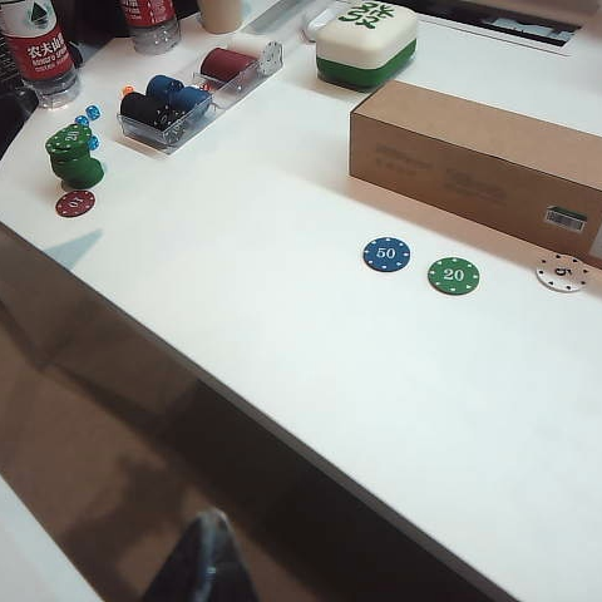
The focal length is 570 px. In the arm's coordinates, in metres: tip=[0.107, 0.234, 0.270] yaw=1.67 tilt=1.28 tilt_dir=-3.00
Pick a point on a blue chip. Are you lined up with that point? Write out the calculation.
Blue chip: at (388, 255)
Where the gripper would land if it went straight down: below the image
Offset right in the image ≈ 0.073 m
Offset up in the image ≈ 0.309 m
Image right, in the arm's axes = (cos(yaw), sin(yaw)) = (cos(1.67), sin(1.67)) = (-0.099, 0.995)
Image up, in the arm's axes = (-sin(yaw), cos(yaw)) = (-0.995, -0.099)
Move = offset right × image right + offset up × image up = 0.073 × (-0.099, 0.995) + 0.309 × (-0.995, -0.099) = (-0.315, 0.042) m
Target = tip + move = (0.107, 0.234) + (-0.315, 0.042) = (-0.208, 0.276) m
Distance to move = √((-0.315)² + 0.042²) = 0.318 m
Lined up (within 0.02 m)? 0.318 ≥ 0.02, so no
